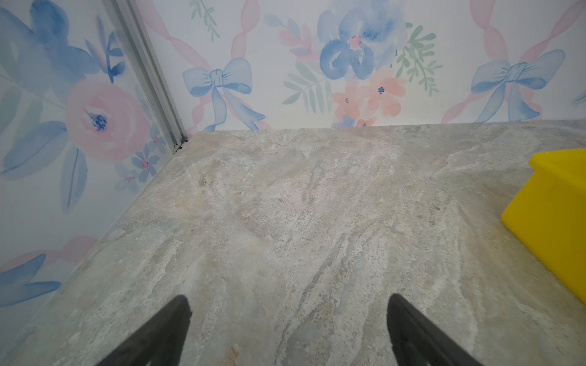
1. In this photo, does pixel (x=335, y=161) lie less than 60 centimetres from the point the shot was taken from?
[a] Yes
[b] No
[a]
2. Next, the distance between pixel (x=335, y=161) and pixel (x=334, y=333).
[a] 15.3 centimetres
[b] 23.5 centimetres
[b]
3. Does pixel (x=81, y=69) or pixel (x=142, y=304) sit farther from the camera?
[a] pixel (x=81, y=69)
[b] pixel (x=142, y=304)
[a]
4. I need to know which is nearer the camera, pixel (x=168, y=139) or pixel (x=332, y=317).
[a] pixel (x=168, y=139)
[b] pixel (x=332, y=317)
[b]
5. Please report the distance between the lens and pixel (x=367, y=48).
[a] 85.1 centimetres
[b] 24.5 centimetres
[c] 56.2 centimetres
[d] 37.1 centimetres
[d]
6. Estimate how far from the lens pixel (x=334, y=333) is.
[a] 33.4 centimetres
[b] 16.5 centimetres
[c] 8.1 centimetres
[b]
